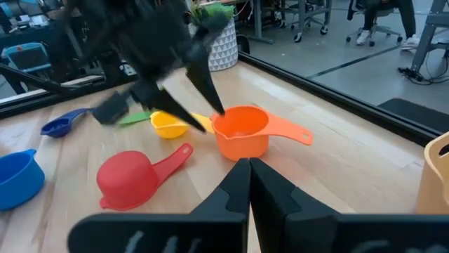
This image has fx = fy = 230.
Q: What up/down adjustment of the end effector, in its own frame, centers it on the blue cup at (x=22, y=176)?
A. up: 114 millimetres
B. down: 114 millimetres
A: B
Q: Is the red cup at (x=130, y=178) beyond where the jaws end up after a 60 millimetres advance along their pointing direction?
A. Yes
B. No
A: A
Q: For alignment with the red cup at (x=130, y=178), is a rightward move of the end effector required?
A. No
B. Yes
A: A
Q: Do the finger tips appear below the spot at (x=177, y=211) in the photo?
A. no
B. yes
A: A
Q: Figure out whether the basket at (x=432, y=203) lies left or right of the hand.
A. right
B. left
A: A
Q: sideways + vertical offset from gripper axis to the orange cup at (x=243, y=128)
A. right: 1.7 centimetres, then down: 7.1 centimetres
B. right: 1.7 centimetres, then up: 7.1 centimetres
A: A
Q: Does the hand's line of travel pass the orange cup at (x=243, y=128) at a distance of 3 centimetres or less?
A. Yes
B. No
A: B
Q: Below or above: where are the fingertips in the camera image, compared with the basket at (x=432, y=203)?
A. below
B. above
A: B
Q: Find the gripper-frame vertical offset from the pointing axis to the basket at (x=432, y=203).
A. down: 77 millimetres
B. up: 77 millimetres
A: A
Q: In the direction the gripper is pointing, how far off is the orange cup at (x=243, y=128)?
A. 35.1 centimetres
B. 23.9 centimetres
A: B
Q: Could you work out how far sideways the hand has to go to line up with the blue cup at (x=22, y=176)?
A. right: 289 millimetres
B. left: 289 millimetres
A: B
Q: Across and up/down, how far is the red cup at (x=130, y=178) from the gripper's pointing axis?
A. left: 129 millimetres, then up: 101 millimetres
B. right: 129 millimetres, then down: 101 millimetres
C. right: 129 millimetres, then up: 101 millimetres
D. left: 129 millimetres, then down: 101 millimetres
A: D
